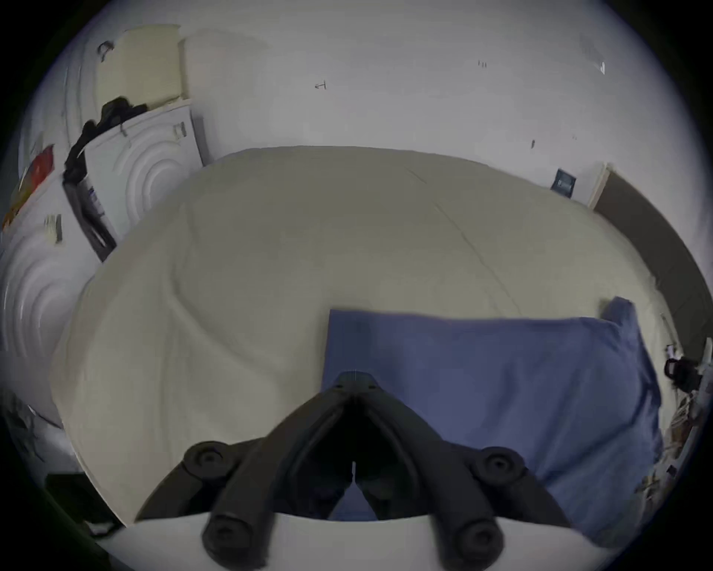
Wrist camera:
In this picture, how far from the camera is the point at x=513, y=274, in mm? 253 millimeters
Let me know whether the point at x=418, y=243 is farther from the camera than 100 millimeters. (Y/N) Y
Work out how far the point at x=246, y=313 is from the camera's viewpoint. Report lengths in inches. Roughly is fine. 8 inches
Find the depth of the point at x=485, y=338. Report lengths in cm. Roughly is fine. 19 centimeters
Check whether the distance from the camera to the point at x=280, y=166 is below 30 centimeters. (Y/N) N
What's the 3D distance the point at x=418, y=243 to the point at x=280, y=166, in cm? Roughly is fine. 48 centimeters
